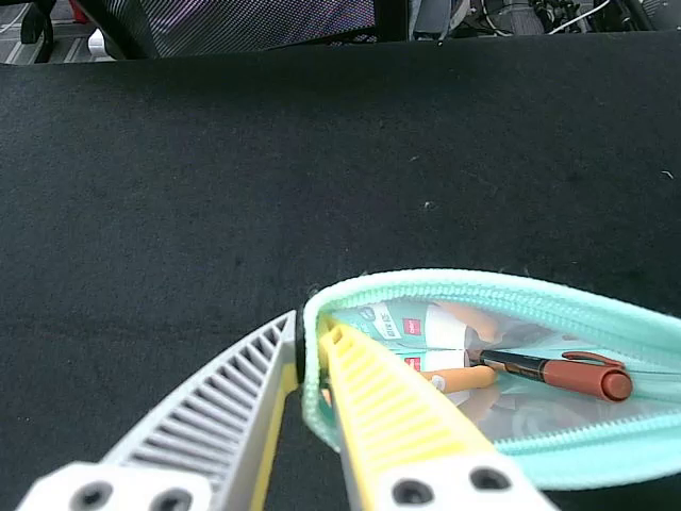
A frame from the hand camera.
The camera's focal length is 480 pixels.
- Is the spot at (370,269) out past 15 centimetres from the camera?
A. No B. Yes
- B
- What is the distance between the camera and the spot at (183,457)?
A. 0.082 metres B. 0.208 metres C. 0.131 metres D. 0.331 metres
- A
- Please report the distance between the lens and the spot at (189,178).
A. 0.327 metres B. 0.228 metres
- A
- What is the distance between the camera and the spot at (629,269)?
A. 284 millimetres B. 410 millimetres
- A
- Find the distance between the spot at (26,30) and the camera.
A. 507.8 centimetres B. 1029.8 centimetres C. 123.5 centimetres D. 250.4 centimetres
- C
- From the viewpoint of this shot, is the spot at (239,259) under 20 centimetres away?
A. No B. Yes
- A
